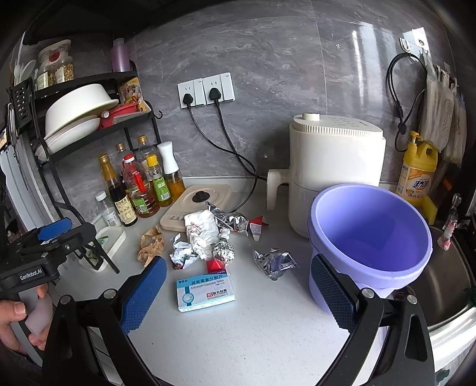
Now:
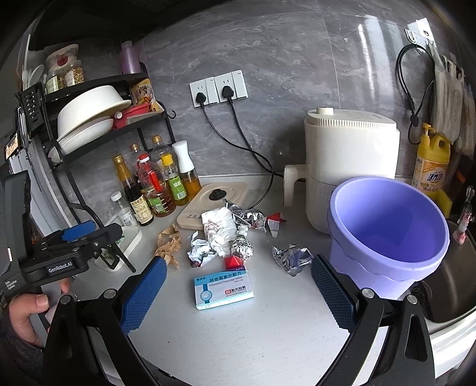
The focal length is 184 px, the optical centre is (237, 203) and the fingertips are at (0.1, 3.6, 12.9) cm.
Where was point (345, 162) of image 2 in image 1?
[329, 169]
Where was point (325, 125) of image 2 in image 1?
[309, 131]
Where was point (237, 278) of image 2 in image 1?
[219, 281]
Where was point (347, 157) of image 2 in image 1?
[330, 164]
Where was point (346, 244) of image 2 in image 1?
[324, 251]
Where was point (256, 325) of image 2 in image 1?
[238, 327]
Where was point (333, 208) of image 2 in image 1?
[314, 215]
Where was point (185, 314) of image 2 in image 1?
[168, 316]
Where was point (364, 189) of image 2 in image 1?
[346, 196]
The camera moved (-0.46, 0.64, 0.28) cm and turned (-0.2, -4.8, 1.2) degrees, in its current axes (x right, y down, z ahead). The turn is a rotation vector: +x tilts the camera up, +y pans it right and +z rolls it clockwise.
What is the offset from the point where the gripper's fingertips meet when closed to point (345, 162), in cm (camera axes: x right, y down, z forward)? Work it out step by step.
In image 1: (329, 169)
Lens distortion: too large to triangulate
Depth ≈ 27.0 cm
Right of the camera ≈ 18.5 cm
Down from the camera ≈ -7.0 cm
From the fingertips = (right, down, depth) - fingertips = (18.5, -7.0, 27.0) - (0.1, 3.6, 12.9) = (18.4, -10.6, 14.1) cm
Between the fingers? no
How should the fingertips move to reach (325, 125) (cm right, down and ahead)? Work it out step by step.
In image 1: (309, 131)
Lens distortion: too large to triangulate
Depth ≈ 26.0 cm
Right of the camera ≈ 14.5 cm
Down from the camera ≈ -13.1 cm
From the fingertips = (right, down, depth) - fingertips = (14.5, -13.1, 26.0) - (0.1, 3.6, 12.9) = (14.4, -16.7, 13.1) cm
Between the fingers? no
